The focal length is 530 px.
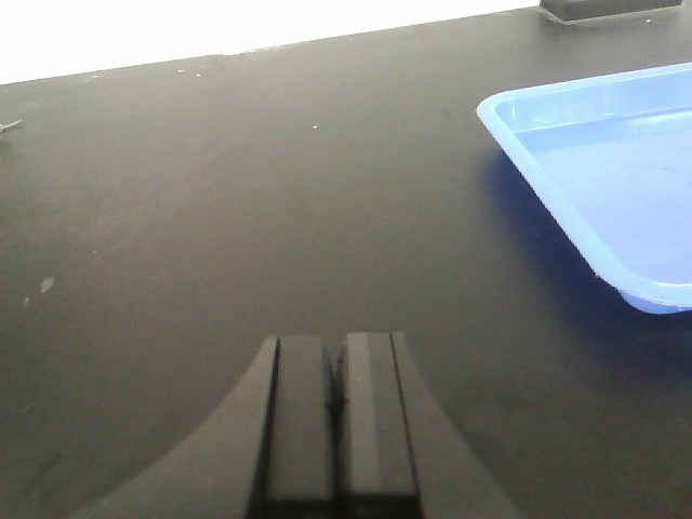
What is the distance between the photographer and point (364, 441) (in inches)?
3.10

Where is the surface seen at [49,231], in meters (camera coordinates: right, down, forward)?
(-0.224, -0.004, 0.423)

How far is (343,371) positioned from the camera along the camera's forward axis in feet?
0.316

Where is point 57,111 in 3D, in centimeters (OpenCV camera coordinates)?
(-32.9, -14.9, 64.2)

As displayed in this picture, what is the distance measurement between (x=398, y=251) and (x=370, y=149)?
0.485 feet

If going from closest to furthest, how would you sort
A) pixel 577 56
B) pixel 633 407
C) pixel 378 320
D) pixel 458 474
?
pixel 458 474
pixel 633 407
pixel 378 320
pixel 577 56

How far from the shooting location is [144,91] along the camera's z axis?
0.661 meters

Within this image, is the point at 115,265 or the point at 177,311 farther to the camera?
the point at 115,265

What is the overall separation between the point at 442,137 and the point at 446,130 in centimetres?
1.5

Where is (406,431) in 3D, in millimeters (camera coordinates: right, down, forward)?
(11, 29, 81)

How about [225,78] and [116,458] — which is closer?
[116,458]

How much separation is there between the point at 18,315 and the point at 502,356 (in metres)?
0.295

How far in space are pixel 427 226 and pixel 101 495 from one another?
9.44 inches

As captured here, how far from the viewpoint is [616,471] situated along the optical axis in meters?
0.214

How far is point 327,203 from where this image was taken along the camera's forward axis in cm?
40.2

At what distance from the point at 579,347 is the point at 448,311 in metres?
0.066

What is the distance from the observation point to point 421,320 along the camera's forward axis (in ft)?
0.960

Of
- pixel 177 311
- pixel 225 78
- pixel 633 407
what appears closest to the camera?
pixel 633 407

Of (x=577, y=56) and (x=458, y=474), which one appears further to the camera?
(x=577, y=56)

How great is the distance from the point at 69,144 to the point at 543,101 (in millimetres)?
465

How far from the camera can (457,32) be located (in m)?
0.695

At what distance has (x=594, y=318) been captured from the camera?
27.7 centimetres

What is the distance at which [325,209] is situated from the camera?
1.301ft
